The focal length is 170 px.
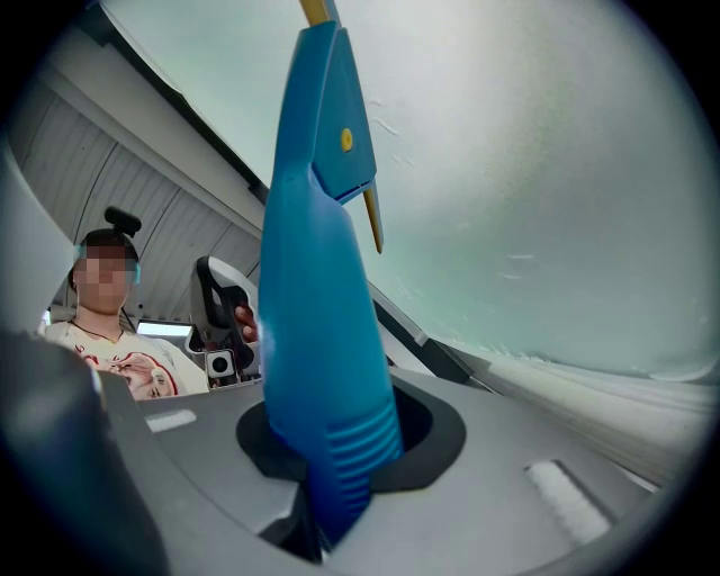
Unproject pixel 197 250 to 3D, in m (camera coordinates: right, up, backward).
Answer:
(-1.786, 0.341, -1.519)

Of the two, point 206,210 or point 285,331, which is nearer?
point 285,331

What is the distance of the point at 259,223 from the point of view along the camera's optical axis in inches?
66.75

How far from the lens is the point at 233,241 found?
1.850 metres

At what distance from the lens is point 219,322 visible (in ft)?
0.577

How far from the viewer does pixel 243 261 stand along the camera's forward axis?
2.167 metres

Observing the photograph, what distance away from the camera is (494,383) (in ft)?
1.788

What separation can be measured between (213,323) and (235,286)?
63 mm

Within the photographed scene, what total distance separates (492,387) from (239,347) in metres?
0.881

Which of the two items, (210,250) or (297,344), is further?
(210,250)

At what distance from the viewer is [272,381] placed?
0.179ft

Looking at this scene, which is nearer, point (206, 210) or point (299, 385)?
point (299, 385)

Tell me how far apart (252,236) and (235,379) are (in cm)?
232.5

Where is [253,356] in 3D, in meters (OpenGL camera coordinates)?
(-0.121, -0.090, -0.178)

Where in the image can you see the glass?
[540,170]

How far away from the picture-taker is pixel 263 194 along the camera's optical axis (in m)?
1.256

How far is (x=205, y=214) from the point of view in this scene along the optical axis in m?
1.365
